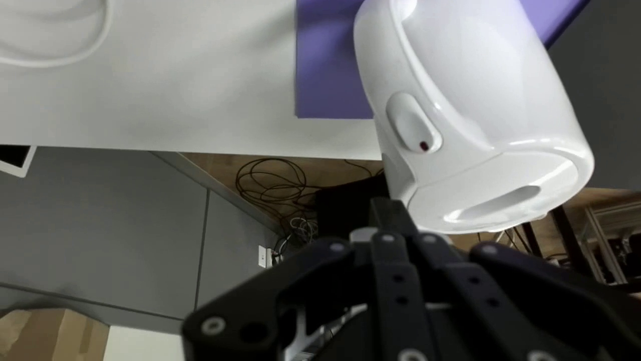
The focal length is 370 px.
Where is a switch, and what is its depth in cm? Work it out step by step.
Position in the image: (413, 123)
Edge pixels: (390, 96), (430, 152)
Size in pixels = √((430 − 390)² + (152 − 96)²) = 69 px
Real size ≈ 3.6 cm
Distance = focal length × real size ÷ size in pixels = 370 × 3.6 ÷ 69 = 19.3 cm
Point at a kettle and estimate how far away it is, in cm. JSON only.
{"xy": [501, 74], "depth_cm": 21.0}
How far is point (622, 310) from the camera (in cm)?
9.3
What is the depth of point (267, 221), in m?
2.268
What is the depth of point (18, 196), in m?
0.992
